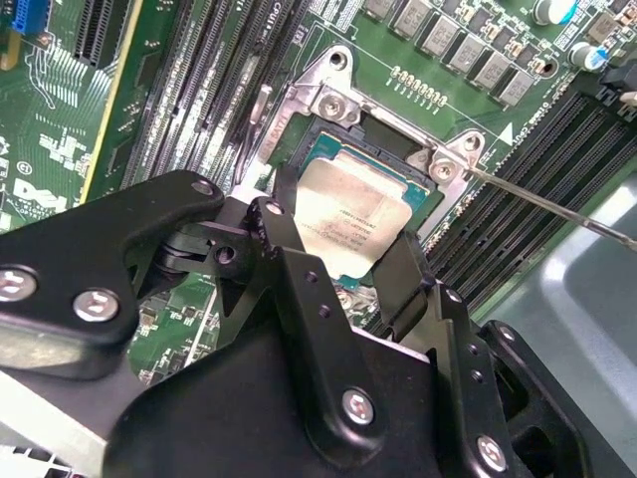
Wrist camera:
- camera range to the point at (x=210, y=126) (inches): 5.4
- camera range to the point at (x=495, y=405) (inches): 3.1
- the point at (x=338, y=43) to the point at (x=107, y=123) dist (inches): 2.9
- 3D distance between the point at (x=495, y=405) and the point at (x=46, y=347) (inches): 3.2
